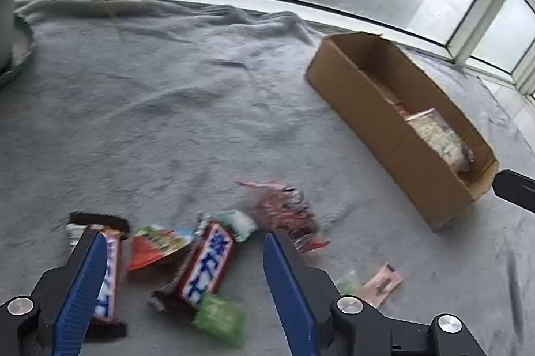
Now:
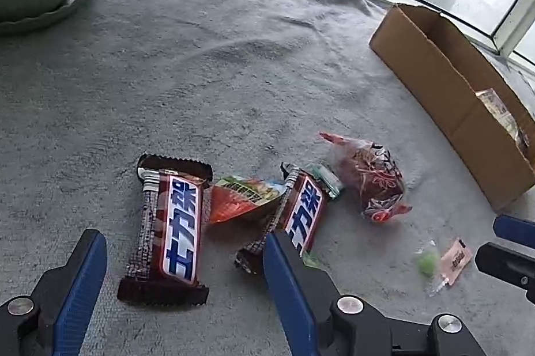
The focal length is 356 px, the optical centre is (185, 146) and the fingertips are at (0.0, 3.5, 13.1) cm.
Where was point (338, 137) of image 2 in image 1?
[250, 183]
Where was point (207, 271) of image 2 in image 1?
[126, 310]
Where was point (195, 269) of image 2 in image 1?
[112, 310]
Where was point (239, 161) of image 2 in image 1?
[159, 211]
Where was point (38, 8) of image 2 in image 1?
out of view
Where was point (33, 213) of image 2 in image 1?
out of view
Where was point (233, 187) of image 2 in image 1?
[148, 237]
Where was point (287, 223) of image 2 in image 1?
[194, 268]
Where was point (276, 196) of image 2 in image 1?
[184, 244]
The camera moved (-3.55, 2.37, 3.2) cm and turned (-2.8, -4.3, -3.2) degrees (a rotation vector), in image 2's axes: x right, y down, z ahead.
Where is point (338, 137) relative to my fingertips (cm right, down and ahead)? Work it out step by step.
In image 1: (250, 183)
Lens distortion: too large to triangulate
Depth ≈ 22.0 cm
Right of the camera ≈ 10.1 cm
Down from the camera ≈ -0.6 cm
From the fingertips = (right, down, depth) - fingertips = (10.1, -0.6, 22.0) - (0.0, 3.5, 13.1) = (10.1, -4.1, 8.9) cm
Between the fingers? no
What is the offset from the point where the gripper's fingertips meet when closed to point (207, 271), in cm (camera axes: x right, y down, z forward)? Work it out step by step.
In image 1: (126, 310)
Lens distortion: too large to triangulate
Depth ≈ 17.1 cm
Right of the camera ≈ 1.1 cm
Down from the camera ≈ 6.3 cm
From the fingertips = (right, down, depth) - fingertips = (1.1, 6.3, 17.1) - (0.0, 3.5, 13.1) = (1.1, 2.8, 4.0) cm
Between the fingers? no
